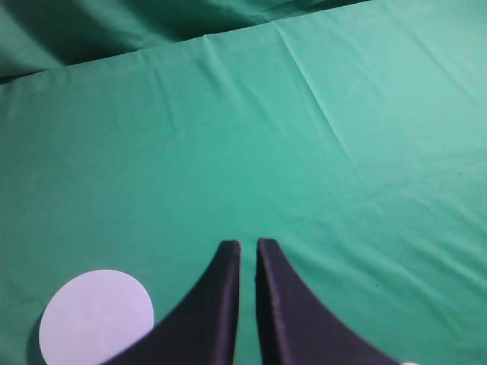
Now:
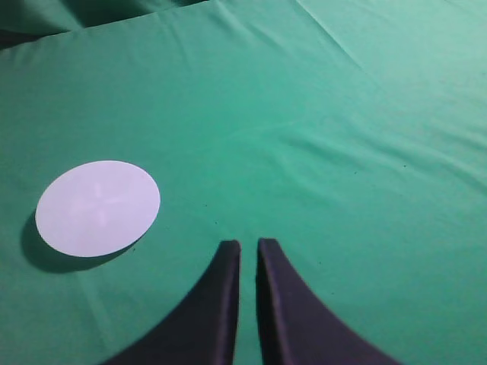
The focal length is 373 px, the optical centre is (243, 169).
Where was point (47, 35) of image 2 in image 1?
[22, 76]
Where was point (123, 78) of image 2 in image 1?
[109, 149]
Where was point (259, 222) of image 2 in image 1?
[244, 347]
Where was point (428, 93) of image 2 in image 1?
[406, 195]
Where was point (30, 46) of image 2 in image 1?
[4, 90]
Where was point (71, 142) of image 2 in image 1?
[61, 236]
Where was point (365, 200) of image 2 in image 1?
hidden
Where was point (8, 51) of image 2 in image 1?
out of view
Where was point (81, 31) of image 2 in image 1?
[59, 72]
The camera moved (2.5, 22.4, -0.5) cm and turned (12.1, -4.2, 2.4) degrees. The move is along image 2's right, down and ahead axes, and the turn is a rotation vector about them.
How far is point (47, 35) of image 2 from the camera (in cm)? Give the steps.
In image 1: (22, 76)
Lens distortion: small
With the camera's turn undone = (22, 76) rotated by (-12.1, 4.2, -2.4) degrees = (61, 167)
Disparity in y = 167 − 35 = 132 px
Pixels from centre = 167 − 169 = -2 px
Depth = (focal length × move down − pixels from centre × move ahead) ÷ disparity = (373 × 22.4 − (-2) × (-0.5)) ÷ 132 = (8355.2 − 1) ÷ 132 = 8354.2 ÷ 132 = 63.3 cm
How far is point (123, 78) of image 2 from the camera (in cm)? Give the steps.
In image 1: (109, 149)
Lens distortion: small
With the camera's turn undone = (109, 149) rotated by (-12.1, 4.2, -2.4) degrees = (139, 233)
Disparity in y = 233 − 78 = 155 px
Pixels from centre = 233 − 169 = 64 px
Depth = (focal length × move down − pixels from centre × move ahead) ÷ disparity = (373 × 22.4 − 64 × (-0.5)) ÷ 155 = (8355.2 − (-32)) ÷ 155 = 8387.2 ÷ 155 = 54.1 cm
